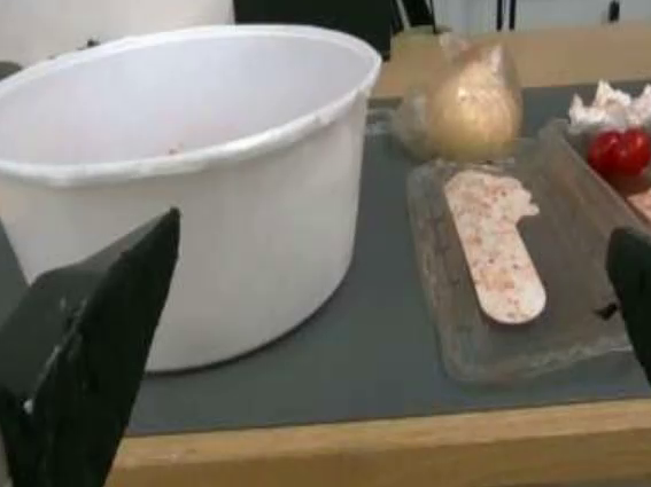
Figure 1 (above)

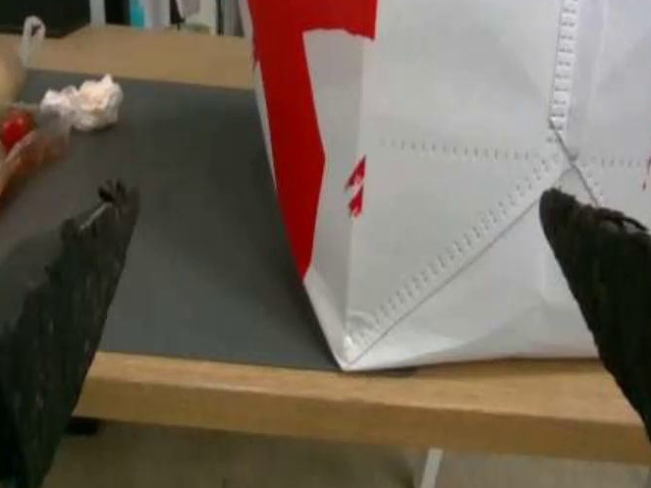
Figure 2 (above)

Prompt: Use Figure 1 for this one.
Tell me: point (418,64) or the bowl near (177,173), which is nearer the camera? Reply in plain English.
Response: The bowl near (177,173) is the nearer one.

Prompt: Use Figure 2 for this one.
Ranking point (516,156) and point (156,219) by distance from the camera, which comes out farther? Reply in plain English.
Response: Farther: point (156,219)

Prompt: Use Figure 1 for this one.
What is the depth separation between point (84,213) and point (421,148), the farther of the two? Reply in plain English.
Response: It's 21.4 cm farther away.

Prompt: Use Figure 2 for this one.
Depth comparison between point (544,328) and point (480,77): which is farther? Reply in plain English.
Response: Point (544,328) is further away.

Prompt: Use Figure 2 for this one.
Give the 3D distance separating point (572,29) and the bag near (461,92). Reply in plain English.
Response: Just about 5.6 cm.

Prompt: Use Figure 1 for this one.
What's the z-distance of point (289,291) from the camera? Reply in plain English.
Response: Depth: 29.3 cm.

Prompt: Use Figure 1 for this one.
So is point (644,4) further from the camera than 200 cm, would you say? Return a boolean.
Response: True

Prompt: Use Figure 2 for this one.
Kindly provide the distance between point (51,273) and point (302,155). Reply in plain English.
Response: It's about 18.7 cm.

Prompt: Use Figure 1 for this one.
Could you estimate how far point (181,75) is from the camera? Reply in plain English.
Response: It's 42.3 cm away.

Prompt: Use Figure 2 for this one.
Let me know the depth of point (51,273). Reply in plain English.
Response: 8.3 cm from the camera.

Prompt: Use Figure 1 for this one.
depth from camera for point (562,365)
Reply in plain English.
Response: 26.6 cm.

